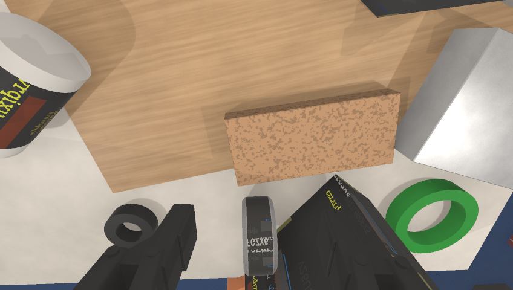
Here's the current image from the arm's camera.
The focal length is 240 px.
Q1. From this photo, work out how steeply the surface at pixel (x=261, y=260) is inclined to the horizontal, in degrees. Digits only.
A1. 9

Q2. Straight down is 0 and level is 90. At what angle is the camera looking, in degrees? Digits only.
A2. 25

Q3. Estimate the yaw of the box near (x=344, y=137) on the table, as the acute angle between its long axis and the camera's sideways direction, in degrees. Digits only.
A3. 8

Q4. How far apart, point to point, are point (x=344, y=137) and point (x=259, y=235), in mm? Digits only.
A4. 132

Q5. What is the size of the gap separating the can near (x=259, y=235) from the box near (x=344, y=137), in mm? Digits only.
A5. 16

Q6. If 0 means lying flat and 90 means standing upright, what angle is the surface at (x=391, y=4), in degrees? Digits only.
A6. 90

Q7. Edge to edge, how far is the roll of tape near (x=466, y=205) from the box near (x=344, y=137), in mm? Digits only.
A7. 72

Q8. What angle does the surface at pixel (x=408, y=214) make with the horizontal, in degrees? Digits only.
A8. 0

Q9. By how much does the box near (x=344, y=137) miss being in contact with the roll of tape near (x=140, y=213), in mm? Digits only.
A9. 123

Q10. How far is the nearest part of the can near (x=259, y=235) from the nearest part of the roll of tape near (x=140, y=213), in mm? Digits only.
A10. 112

